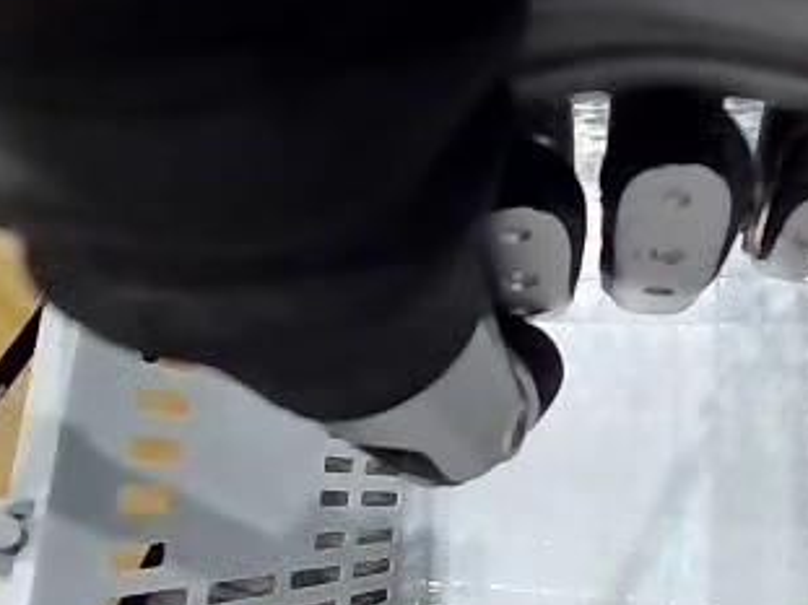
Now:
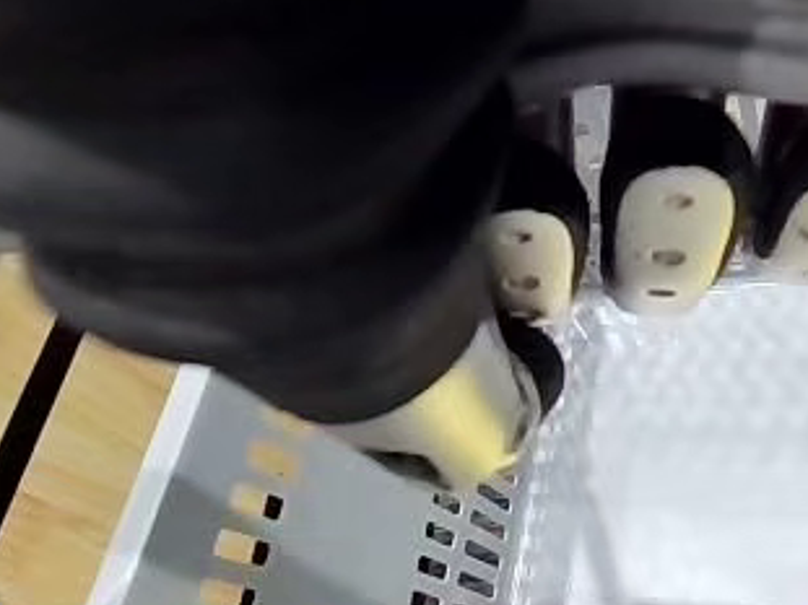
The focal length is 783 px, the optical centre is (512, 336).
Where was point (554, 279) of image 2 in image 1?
on the gripper
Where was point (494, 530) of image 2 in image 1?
hidden
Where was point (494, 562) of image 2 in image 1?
hidden
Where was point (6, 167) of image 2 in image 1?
on the gripper
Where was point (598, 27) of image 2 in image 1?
on the gripper
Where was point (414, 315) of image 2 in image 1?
on the gripper
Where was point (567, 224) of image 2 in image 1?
on the gripper
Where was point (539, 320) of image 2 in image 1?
on the gripper
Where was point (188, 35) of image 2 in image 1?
on the gripper
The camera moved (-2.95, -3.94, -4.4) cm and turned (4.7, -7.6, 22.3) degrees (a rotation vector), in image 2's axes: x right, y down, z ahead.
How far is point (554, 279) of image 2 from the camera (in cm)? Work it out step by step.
Same point in image 1: it moves with the camera, so can't triangulate
Depth by eye ≈ 10.2 cm
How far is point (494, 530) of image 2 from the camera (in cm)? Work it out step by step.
Same point in image 1: hidden, so can't triangulate
Depth by eye ≈ 37.6 cm
